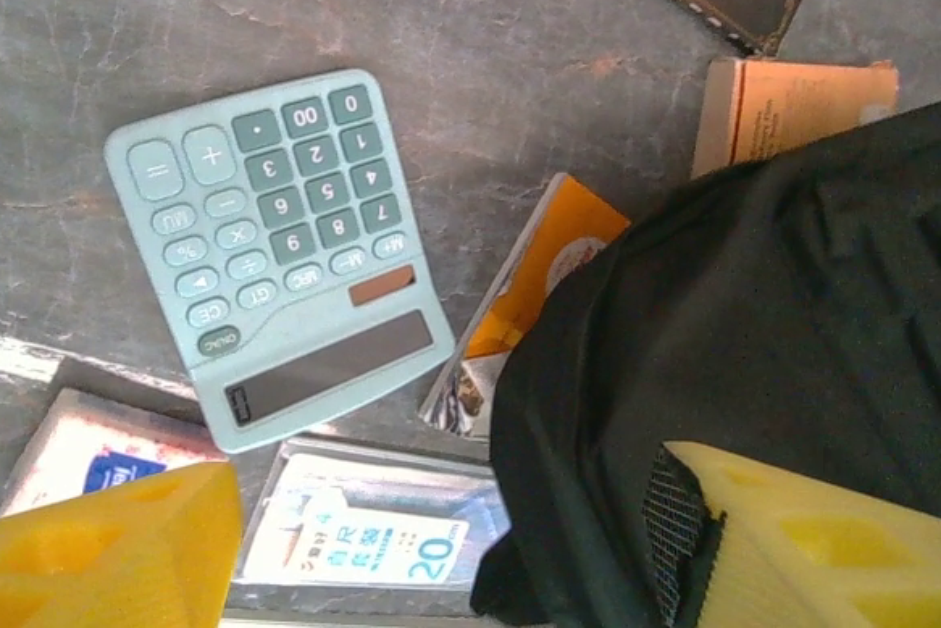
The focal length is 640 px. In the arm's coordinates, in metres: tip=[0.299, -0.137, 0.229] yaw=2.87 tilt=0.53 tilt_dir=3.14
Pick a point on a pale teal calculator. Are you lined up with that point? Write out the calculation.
Pale teal calculator: pixel (284, 259)
Going straight down, the gripper lands at: (208, 197)
Error right in the picture: about 0.028 m
Error up in the picture: about -0.032 m
Picture right, in the arm's axes = (cos(yaw), sin(yaw)) = (cos(2.87), sin(2.87)) = (-0.963, 0.268)
Picture up, in the arm's axes = (-sin(yaw), cos(yaw)) = (-0.268, -0.963)
Move = error right * picture right + error up * picture up = 0.028 * (-0.963, 0.268) + (-0.032) * (-0.268, -0.963) = (-0.018, 0.038) m
New position = tip + move = (0.299, -0.137) + (-0.018, 0.038) = (0.281, -0.099) m
Distance to move = sqrt((-0.018)^2 + 0.038^2) = 0.042 m
Lined up (within 0.02 m)? 0.042 >= 0.02, so no
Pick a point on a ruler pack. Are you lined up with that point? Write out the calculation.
Ruler pack: pixel (365, 533)
Going straight down, the gripper lands at: (208, 197)
Error right in the picture: about 0.063 m
Error up in the picture: about -0.211 m
Picture right, in the arm's axes = (cos(yaw), sin(yaw)) = (cos(2.87), sin(2.87)) = (-0.963, 0.268)
Picture up, in the arm's axes = (-sin(yaw), cos(yaw)) = (-0.268, -0.963)
Move = error right * picture right + error up * picture up = 0.063 * (-0.963, 0.268) + (-0.211) * (-0.268, -0.963) = (-0.004, 0.220) m
New position = tip + move = (0.299, -0.137) + (-0.004, 0.220) = (0.295, 0.083) m
Distance to move = sqrt((-0.004)^2 + 0.220^2) = 0.220 m
Lined up (within 0.02 m)? 0.220 >= 0.02, so no
